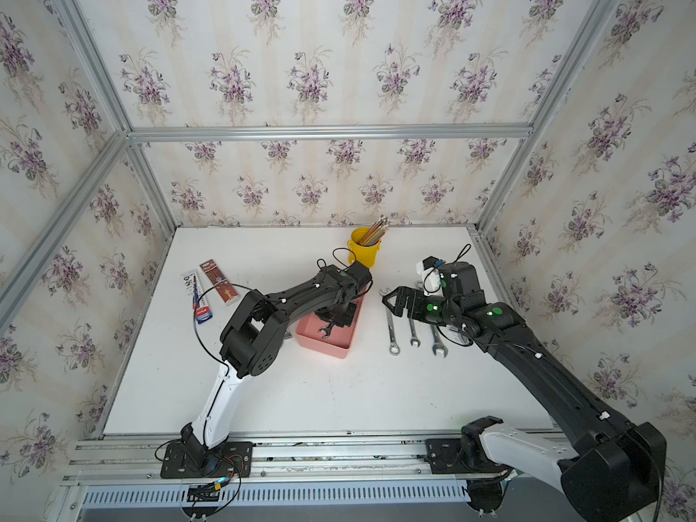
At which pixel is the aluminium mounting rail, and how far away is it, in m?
(92, 460), 0.759 m
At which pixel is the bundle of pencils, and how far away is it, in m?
(379, 226), 1.010 m
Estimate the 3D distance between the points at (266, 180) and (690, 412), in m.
1.146
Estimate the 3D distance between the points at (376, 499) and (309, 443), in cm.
18.4
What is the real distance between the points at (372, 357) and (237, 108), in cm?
80.8
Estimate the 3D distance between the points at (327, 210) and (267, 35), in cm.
58.2
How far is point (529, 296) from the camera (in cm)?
102.9
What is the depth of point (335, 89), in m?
0.906
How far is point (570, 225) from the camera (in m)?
0.871
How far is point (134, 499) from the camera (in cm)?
70.2
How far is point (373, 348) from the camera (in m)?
0.922
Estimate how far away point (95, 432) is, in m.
0.820
